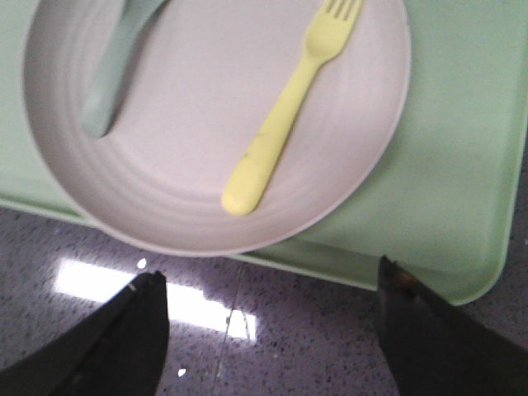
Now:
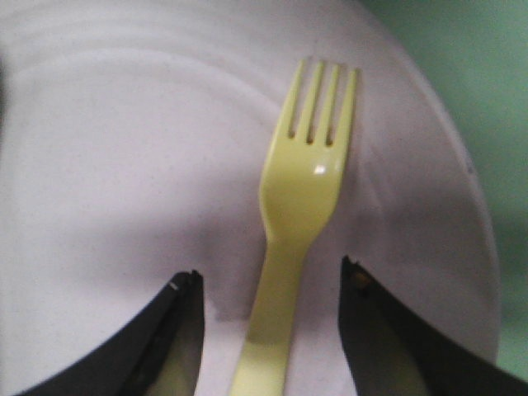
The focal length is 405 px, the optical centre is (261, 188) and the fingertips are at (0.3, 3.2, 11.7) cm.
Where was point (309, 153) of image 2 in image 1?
[335, 19]
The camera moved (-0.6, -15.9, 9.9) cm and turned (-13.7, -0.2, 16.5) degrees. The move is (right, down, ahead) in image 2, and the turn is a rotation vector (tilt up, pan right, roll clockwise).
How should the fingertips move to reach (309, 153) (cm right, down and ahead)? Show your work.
Match in image 1: (335, 19)
Lens distortion: small
Corrected for the turn = (335, 19) rotated by (13.7, 0.2, -16.5) degrees = (274, -127)
Shift in y = -127 - 153 = -280 px
Pixels from centre = -127 - 188 = -315 px
Depth = (focal length * move down - pixels from centre * move ahead) / shift = (405 * (-15.9) - (-315) * 9.9) / (-280) = (-6439.5 - (-3118.5)) / (-280) = -3321 / (-280) = 11.9 cm
Right of the camera = (x - centre x) * depth / focal length = (309 - 261) * 11.9 / 405 = 1.4 cm
Down from the camera = (y - centre y) * depth / focal length = (153 - 188) * 11.9 / 405 = -1.0 cm
From the fingertips = (right, down, depth) - fingertips = (1.4, -1.0, 11.9) - (0.3, 3.2, 11.7) = (1.1, -4.2, 0.2) cm
Is that point where the fingertips would close? no
